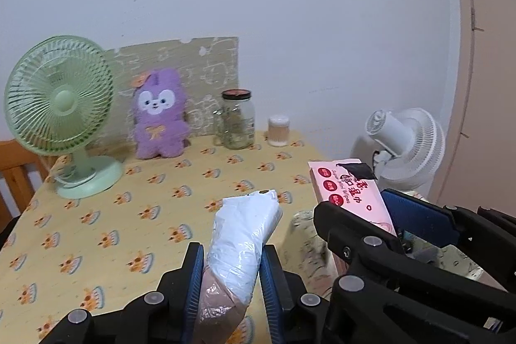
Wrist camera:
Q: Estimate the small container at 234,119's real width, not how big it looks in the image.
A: Best guess: 3.8 inches.
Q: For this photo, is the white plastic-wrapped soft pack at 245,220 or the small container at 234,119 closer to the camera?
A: The nearer one is the white plastic-wrapped soft pack.
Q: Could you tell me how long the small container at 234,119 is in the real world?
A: I'd guess 5.9 inches.
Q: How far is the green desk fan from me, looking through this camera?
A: That's 12.9 inches.
